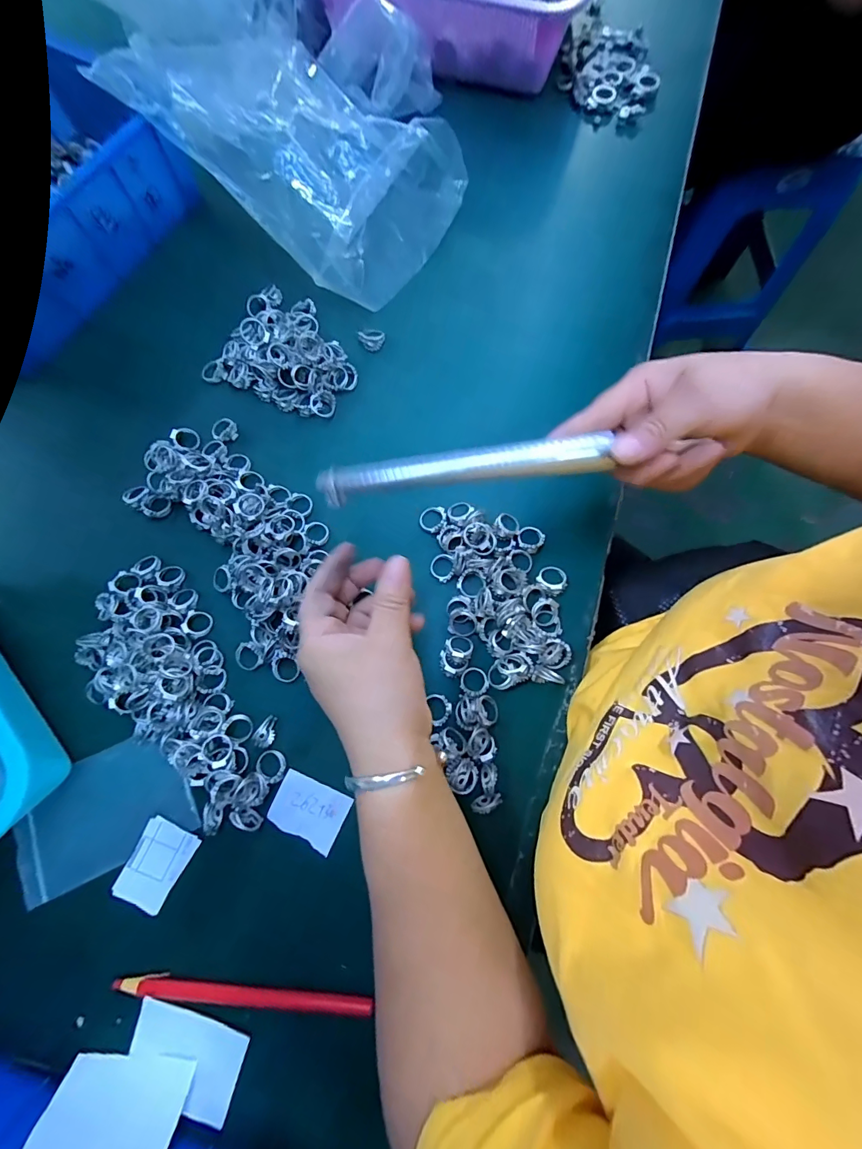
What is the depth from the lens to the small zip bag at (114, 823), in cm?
30.4
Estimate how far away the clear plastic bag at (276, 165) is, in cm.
40.1
